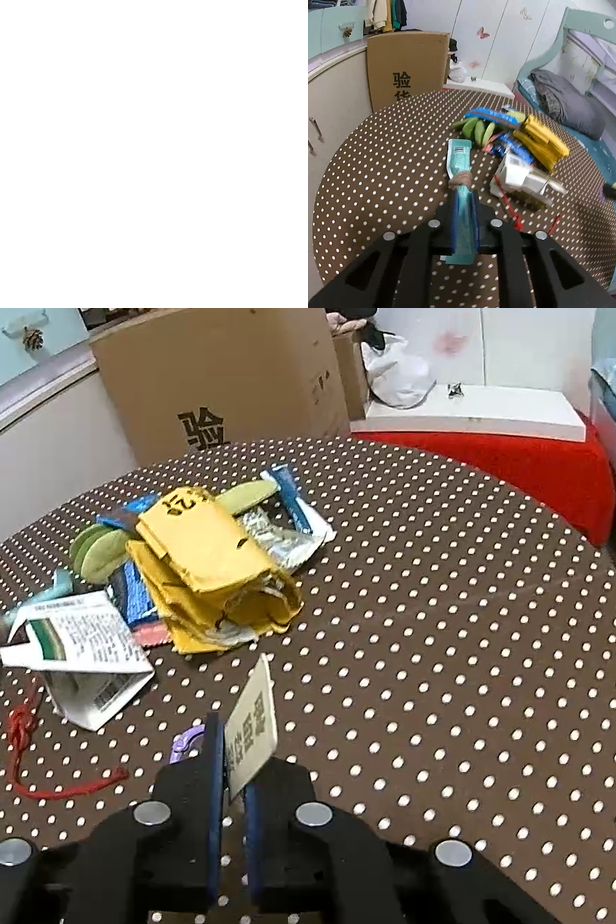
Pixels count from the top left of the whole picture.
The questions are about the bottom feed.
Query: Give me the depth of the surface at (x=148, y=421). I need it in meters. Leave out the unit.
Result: 0.902
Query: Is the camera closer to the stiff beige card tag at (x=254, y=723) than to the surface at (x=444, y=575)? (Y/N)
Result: Y
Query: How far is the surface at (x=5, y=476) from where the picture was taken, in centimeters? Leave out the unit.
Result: 67.4
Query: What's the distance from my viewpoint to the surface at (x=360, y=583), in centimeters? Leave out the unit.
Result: 24.3
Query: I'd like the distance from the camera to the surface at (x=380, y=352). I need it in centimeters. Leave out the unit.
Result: 111.9
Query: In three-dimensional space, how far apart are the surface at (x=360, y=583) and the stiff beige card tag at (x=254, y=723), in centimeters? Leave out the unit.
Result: 16.3
